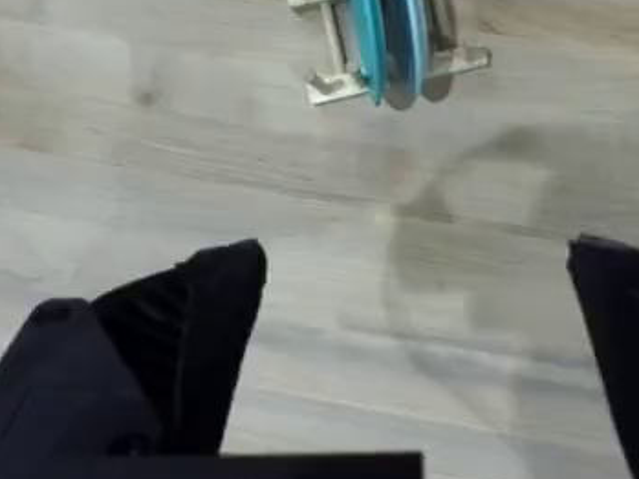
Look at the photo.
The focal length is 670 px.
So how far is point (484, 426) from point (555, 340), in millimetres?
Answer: 82 millimetres.
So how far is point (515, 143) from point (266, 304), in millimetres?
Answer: 214 millimetres.
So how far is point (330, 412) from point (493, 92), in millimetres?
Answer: 261 millimetres.
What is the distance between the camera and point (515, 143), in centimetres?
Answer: 45.6 centimetres.
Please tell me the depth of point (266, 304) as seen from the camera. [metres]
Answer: 0.502 metres.
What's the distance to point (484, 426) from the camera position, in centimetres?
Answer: 48.1 centimetres.
